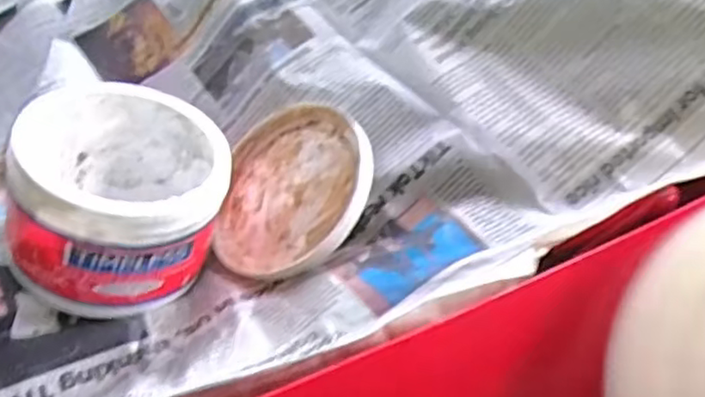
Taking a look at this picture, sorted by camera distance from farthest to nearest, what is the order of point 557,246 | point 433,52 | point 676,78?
1. point 433,52
2. point 676,78
3. point 557,246

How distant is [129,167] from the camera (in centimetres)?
39.1

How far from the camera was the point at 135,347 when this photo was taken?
0.336m

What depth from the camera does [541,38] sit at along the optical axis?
15.18 inches

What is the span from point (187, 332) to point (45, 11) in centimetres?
32.3

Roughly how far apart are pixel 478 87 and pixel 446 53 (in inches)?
1.32

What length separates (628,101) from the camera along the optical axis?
363mm

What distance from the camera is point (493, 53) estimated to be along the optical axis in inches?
15.48

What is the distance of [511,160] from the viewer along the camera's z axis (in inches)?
13.91

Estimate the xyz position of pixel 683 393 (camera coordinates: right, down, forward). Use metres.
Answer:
(0.123, 0.073, 0.245)

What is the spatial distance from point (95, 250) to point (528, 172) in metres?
0.221

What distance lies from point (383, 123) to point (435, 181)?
5.0 cm

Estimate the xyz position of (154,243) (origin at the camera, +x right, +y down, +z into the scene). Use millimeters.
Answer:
(-94, 22, 314)

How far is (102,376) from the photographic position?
324 mm

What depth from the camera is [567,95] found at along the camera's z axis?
373mm

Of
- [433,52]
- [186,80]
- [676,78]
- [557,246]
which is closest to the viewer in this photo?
[557,246]

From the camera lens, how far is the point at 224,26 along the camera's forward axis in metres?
0.457

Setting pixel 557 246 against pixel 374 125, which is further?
pixel 374 125

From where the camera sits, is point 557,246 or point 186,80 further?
point 186,80

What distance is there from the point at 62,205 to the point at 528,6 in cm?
27.7

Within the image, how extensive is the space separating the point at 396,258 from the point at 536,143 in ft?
0.333

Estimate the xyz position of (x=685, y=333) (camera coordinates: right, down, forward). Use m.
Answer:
(0.130, 0.053, 0.256)

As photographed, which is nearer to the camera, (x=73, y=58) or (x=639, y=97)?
(x=639, y=97)
